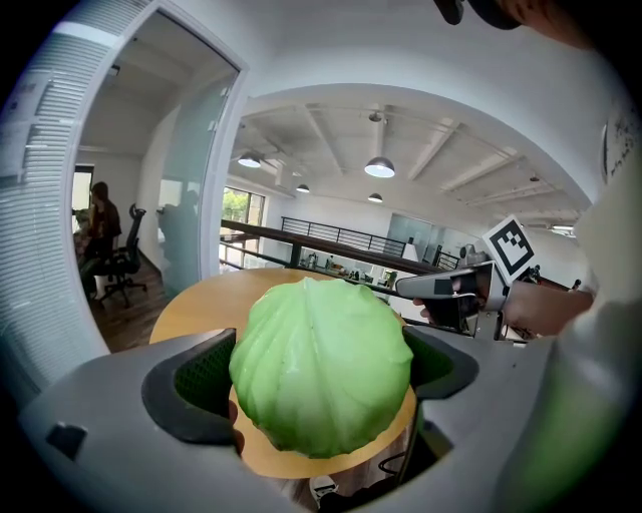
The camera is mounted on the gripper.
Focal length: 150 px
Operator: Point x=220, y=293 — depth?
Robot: Roughly 1.9 feet
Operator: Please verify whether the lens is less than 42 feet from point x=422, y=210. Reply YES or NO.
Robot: YES
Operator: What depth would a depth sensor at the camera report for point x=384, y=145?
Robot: Roughly 12.3 feet
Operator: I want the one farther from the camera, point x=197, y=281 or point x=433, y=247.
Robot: Point x=433, y=247
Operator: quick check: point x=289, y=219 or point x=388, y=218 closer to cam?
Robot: Point x=388, y=218
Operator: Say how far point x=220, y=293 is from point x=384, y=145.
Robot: Roughly 17.2 feet
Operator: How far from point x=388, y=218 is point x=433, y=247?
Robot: Roughly 8.2 feet
